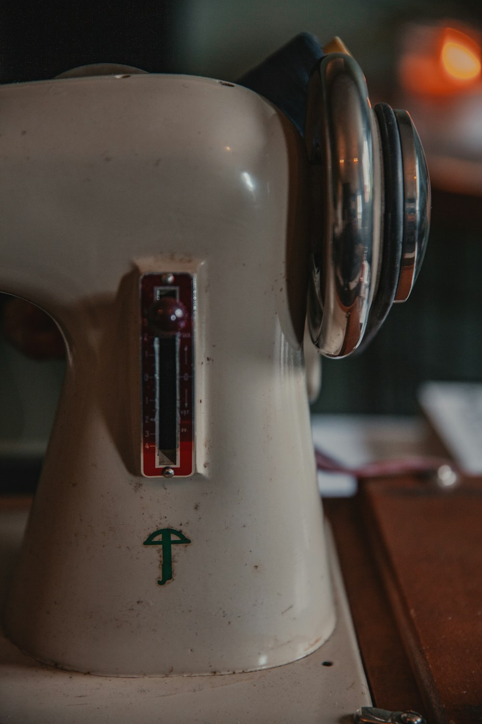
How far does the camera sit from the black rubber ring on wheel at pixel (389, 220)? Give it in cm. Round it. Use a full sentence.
Measured from the camera, the black rubber ring on wheel at pixel (389, 220) is 38 cm away.
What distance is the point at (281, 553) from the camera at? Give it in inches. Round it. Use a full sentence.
The distance from the camera to the point at (281, 553) is 16 in.
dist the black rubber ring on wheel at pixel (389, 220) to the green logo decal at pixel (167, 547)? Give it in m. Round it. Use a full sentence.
Taking depth into account, the black rubber ring on wheel at pixel (389, 220) and the green logo decal at pixel (167, 547) are 0.16 m apart.
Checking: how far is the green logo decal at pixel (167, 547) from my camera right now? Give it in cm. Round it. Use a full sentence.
From where the picture was taken, the green logo decal at pixel (167, 547) is about 40 cm away.
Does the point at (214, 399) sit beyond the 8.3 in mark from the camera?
yep
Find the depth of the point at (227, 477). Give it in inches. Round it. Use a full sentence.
From the viewpoint of this photo, the point at (227, 477) is 16 in away.
